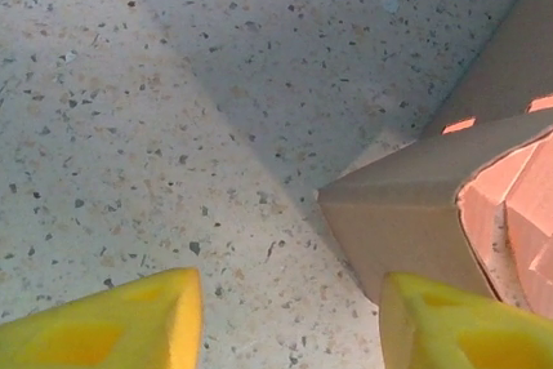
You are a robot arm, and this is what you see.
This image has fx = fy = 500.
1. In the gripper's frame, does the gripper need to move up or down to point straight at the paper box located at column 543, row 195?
Down.
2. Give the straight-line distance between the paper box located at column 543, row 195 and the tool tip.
133 millimeters.
